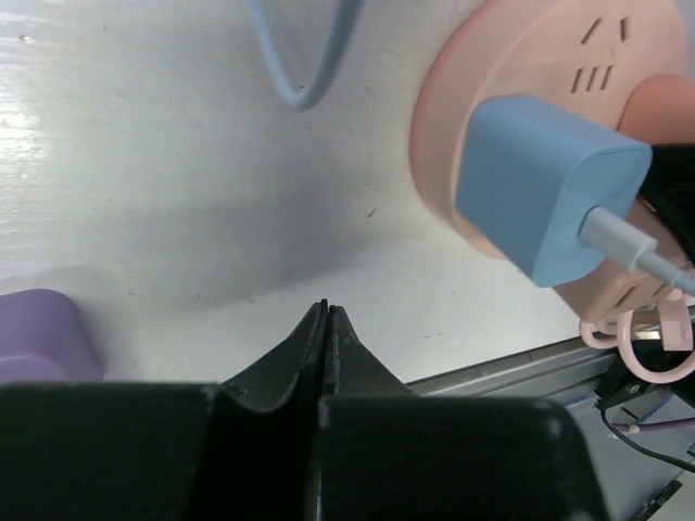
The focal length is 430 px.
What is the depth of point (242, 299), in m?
0.167
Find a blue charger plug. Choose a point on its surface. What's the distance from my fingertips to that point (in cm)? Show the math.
Where the fingertips would meet: at (328, 313), depth ≈ 14.9 cm
Blue charger plug: at (539, 165), depth ≈ 10.9 cm
Ahead = object depth − fingertip depth = 10.9 − 14.9 = -4.0 cm
Right of the fingertips ≈ 5.6 cm
Down from the fingertips ≈ -4.3 cm
Distance = √(ahead² + right² + down²) = √((-4.0)² + 5.6² + (-4.3)²) = 8.1 cm
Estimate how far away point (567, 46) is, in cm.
12.9
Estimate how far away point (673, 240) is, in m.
0.134
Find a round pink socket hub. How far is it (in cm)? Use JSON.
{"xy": [578, 54], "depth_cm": 13.2}
